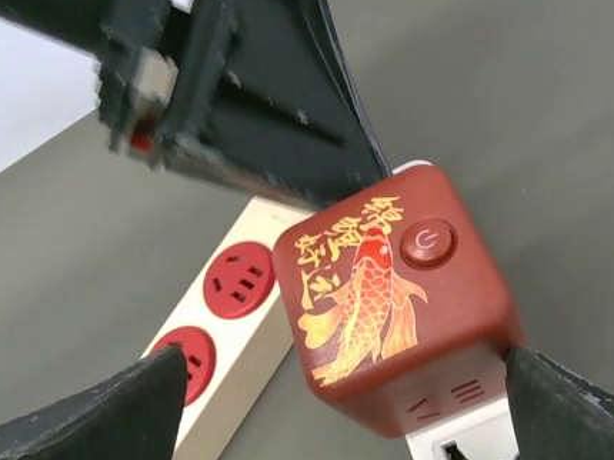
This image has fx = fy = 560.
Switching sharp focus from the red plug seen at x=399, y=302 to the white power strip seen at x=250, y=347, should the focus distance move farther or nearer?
Farther.
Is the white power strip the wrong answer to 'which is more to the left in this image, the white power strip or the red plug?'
No.
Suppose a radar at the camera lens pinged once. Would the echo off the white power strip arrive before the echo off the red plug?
No.
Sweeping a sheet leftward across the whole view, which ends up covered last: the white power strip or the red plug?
The white power strip.
